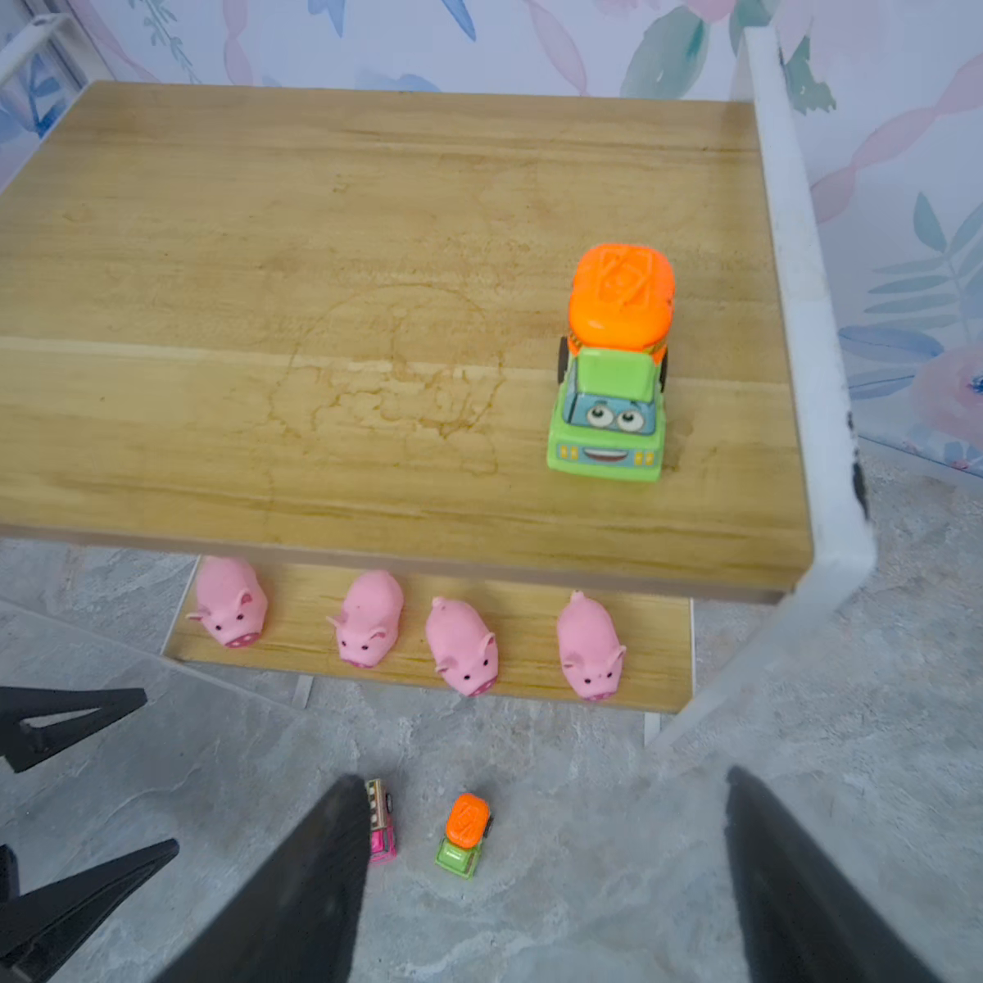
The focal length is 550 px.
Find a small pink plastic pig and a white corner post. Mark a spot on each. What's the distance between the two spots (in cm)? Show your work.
Small pink plastic pig: pixel (461, 640), depth ≈ 27.7 cm
White corner post: pixel (827, 438), depth ≈ 12.3 cm
Offset across the image ≈ 13.3 cm
Depth offset = 27.7 − 12.3 = 15.4 cm
Distance = √(offset across the image² + depth offset²) = √(13.3² + 15.4²) = 20.3 cm
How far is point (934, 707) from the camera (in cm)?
43.4
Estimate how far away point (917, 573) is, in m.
0.484
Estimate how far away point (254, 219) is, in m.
0.201
